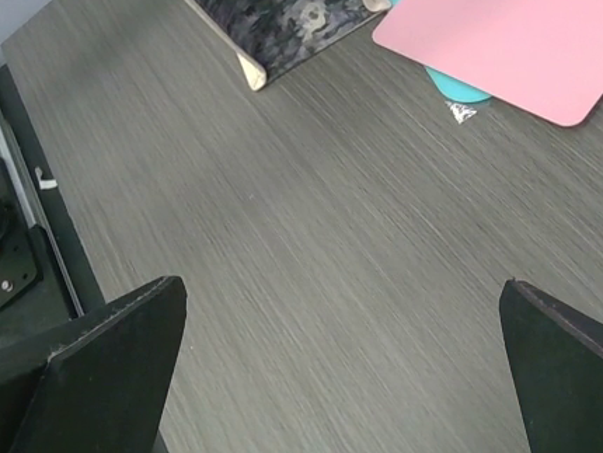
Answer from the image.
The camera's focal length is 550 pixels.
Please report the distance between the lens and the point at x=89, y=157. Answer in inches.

Close to 24.5 inches.

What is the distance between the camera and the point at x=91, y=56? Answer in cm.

Roughly 68.6 centimetres from the viewpoint.

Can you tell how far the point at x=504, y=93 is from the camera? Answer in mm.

Looks like 435 millimetres.

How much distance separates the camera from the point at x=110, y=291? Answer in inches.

21.4 inches from the camera.

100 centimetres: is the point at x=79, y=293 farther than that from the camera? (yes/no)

No

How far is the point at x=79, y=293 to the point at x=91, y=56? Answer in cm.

Roughly 29.9 centimetres.

